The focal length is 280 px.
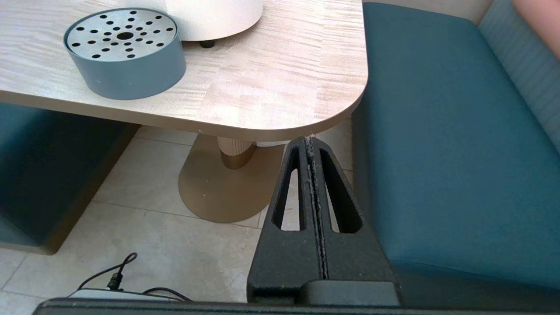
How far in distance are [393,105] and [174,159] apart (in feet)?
2.803

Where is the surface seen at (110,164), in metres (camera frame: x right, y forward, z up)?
(-0.661, 1.069, -0.024)

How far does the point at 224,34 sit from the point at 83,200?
889 mm

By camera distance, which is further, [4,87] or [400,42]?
[400,42]

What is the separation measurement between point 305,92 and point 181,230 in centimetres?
79.6

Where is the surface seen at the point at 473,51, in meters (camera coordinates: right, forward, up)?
(0.712, 1.040, 0.397)

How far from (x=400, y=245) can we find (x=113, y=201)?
96.7cm

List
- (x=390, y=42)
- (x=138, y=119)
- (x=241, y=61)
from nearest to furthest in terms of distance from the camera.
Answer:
(x=138, y=119) → (x=241, y=61) → (x=390, y=42)

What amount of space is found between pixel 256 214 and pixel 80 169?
0.599 m

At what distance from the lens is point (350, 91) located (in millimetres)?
361

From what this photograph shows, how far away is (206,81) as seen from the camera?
35.5cm

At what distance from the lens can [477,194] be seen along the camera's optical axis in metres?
0.645

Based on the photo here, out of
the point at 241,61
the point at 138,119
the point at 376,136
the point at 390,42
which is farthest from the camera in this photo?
the point at 390,42

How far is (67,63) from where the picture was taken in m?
0.360

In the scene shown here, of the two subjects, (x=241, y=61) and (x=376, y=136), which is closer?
(x=241, y=61)

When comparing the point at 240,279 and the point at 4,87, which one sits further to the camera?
the point at 240,279

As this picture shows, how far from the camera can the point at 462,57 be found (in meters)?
1.010

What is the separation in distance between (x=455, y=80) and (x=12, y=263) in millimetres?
1540

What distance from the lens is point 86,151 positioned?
0.913m

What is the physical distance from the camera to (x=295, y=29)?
45.0cm

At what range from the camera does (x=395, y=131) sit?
0.756 m

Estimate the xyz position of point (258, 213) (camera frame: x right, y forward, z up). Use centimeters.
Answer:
(-8.9, 102.6, -20.2)

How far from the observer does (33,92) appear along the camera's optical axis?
1.051 ft
